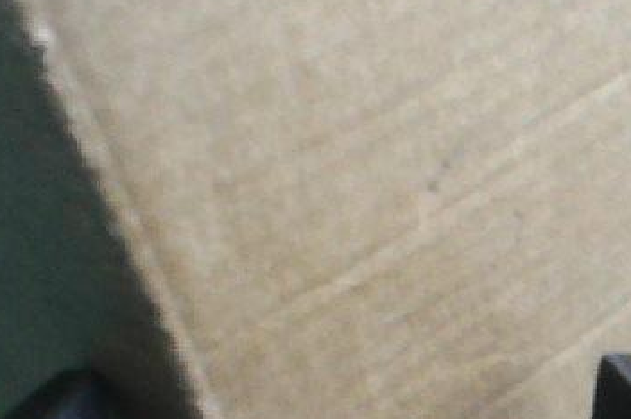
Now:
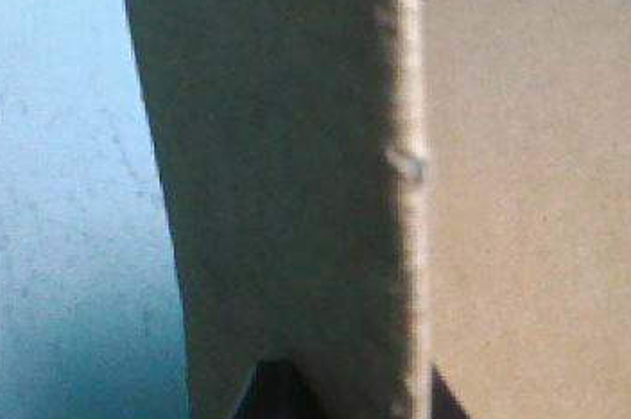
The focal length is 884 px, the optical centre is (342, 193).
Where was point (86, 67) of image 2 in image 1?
out of view
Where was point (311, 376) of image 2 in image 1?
on the gripper
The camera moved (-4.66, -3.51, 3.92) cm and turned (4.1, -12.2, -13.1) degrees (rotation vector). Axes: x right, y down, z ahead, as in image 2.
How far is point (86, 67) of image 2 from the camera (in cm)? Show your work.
In image 1: out of view, so can't triangulate
Depth by eye: about 36.0 cm
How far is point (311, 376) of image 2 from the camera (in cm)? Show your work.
In image 1: it moves with the camera, so can't triangulate
Depth by eye: about 10.7 cm
